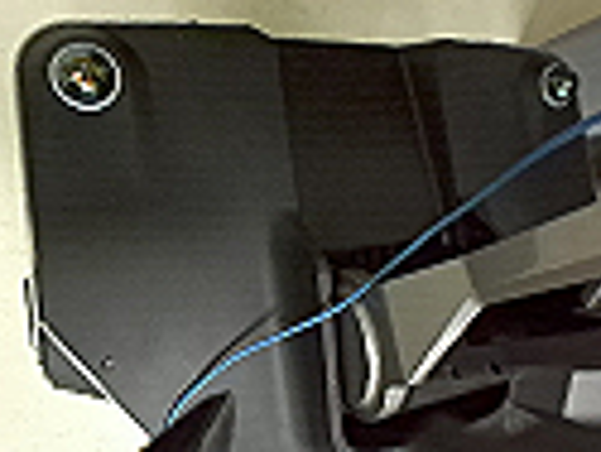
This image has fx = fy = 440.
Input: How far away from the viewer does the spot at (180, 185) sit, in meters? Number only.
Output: 0.377
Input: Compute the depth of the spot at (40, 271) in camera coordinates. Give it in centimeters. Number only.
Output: 33.9
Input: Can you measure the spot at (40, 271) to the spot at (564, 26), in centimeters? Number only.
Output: 110.8
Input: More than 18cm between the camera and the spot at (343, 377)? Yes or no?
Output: Yes
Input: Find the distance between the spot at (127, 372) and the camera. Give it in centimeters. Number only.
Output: 34.9
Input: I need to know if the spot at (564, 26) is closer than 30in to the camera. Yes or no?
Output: No
